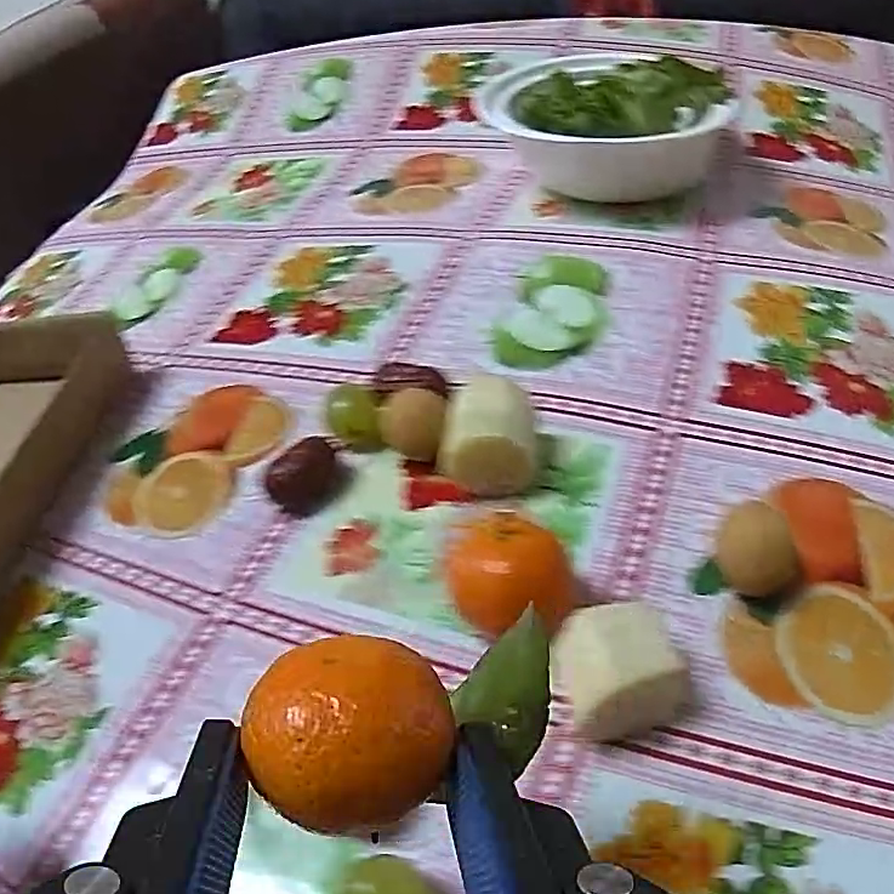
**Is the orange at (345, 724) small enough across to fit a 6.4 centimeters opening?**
yes

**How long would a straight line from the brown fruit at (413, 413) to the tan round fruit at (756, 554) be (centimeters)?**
12.8

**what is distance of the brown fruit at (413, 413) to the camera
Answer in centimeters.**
26.3

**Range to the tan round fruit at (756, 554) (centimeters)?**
19.1

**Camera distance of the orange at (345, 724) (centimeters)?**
11.0

